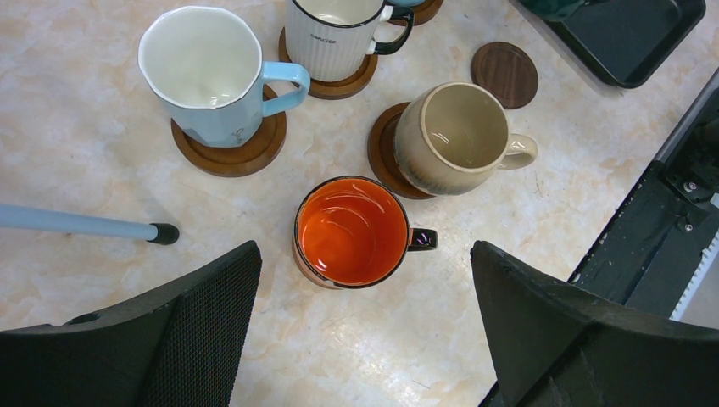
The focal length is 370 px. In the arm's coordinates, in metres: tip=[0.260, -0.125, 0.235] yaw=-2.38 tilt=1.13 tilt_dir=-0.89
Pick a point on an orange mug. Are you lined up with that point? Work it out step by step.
Orange mug: at (355, 236)
Where the gripper would land, going straight down: (330, 279)
Gap right in the picture ≈ 0.024 m
Gap up in the picture ≈ 0.041 m
Picture right, in the arm's axes = (cos(yaw), sin(yaw)) = (cos(-2.38), sin(-2.38)) = (-0.724, -0.690)
Picture up, in the arm's axes = (-sin(yaw), cos(yaw)) = (0.690, -0.724)
Move = gap right * picture right + gap up * picture up = 0.024 * (-0.724, -0.690) + 0.041 * (0.690, -0.724) = (0.011, -0.046) m
New position = tip + move = (0.260, -0.125) + (0.011, -0.046) = (0.271, -0.171) m
Distance to move = sqrt(0.011^2 + (-0.046)^2) = 0.047 m
Lined up (within 0.02 m)? 0.047 >= 0.02, so no
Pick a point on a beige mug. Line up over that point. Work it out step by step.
Beige mug: at (455, 142)
Where the gripper would land, going straight down: (330, 279)
Gap right in the picture ≈ 0.124 m
Gap up in the picture ≈ 0.139 m
Picture right, in the arm's axes = (cos(yaw), sin(yaw)) = (cos(-2.38), sin(-2.38)) = (-0.724, -0.690)
Picture up, in the arm's axes = (-sin(yaw), cos(yaw)) = (0.690, -0.724)
Move = gap right * picture right + gap up * picture up = 0.124 * (-0.724, -0.690) + 0.139 * (0.690, -0.724) = (0.006, -0.186) m
New position = tip + move = (0.260, -0.125) + (0.006, -0.186) = (0.266, -0.311) m
Distance to move = sqrt(0.006^2 + (-0.186)^2) = 0.186 m
Lined up before moving (within 0.02 m)? 0.186 >= 0.02, so no
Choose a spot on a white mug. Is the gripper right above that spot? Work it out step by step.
White mug: at (205, 71)
Where the gripper would land, going straight down: (330, 279)
Gap right in the picture ≈ -0.119 m
Gap up in the picture ≈ 0.177 m
Picture right, in the arm's axes = (cos(yaw), sin(yaw)) = (cos(-2.38), sin(-2.38)) = (-0.724, -0.690)
Picture up, in the arm's axes = (-sin(yaw), cos(yaw)) = (0.690, -0.724)
Move = gap right * picture right + gap up * picture up = -0.119 * (-0.724, -0.690) + 0.177 * (0.690, -0.724) = (0.208, -0.046) m
New position = tip + move = (0.260, -0.125) + (0.208, -0.046) = (0.468, -0.171) m
Distance to move = sqrt(0.208^2 + (-0.046)^2) = 0.213 m
Lined up (within 0.02 m)? 0.213 >= 0.02, so no
